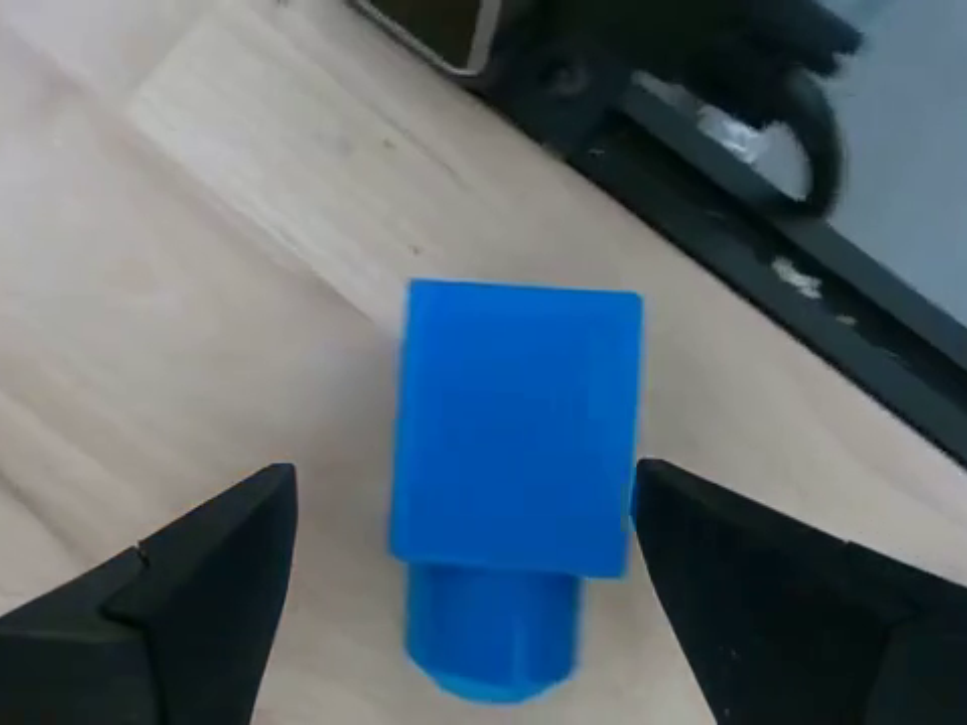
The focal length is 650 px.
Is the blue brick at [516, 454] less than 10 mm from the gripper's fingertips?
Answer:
No
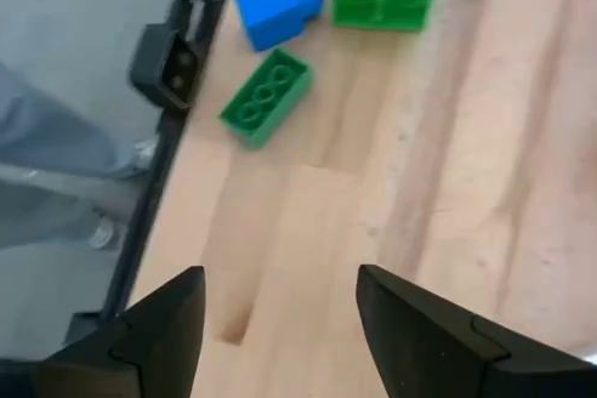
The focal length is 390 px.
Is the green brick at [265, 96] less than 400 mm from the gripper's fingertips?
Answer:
Yes
